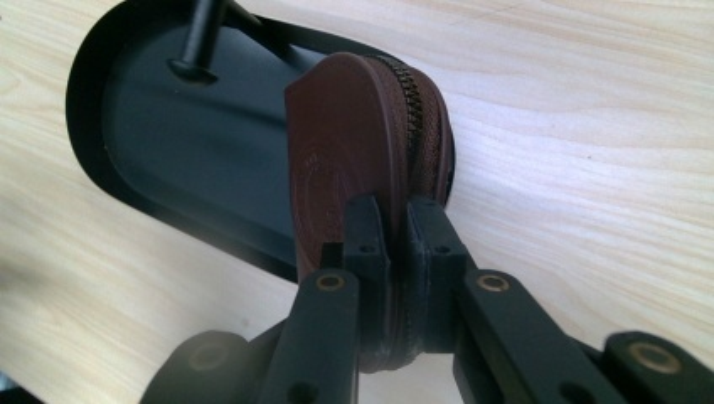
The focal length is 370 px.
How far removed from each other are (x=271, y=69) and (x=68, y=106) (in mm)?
162

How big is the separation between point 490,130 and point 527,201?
0.048 metres

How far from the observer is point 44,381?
1.048ft

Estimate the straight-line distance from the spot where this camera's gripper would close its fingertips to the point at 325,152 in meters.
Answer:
0.045

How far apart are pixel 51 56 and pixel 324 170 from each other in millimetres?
330

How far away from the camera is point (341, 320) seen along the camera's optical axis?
0.060 m

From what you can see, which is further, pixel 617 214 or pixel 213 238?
pixel 213 238

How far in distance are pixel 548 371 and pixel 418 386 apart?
211 millimetres

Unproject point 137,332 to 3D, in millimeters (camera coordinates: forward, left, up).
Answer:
(294, 177, -106)

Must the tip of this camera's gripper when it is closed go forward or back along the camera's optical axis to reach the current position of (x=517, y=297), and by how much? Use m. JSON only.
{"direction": "back", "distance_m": 0.046}

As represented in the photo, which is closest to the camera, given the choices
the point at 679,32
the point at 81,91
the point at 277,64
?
the point at 679,32

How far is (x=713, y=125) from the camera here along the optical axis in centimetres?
19.6

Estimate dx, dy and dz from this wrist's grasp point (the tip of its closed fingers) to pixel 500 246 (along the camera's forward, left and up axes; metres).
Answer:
(0.111, -0.080, -0.021)

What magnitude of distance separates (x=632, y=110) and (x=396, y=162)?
0.598 feet

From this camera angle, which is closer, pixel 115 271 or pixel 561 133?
pixel 561 133

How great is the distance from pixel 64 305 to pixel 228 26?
0.274 metres

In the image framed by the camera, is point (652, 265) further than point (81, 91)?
No

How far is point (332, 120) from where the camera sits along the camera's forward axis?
13.5 cm

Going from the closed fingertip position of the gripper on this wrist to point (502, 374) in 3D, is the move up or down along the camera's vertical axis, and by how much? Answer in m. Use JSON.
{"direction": "down", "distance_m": 0.019}

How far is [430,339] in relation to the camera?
0.263 feet

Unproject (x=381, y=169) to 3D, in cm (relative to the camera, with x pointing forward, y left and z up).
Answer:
(10.7, -0.7, 0.9)

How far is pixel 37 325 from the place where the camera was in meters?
0.322

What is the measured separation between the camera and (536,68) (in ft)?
0.716

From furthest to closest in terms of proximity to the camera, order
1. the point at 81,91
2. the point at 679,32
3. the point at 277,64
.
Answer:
1. the point at 81,91
2. the point at 277,64
3. the point at 679,32

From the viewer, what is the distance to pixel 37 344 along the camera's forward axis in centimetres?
32.2

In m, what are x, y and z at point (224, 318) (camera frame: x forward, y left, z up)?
(0.273, 0.098, -0.088)

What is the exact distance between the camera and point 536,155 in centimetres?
21.9
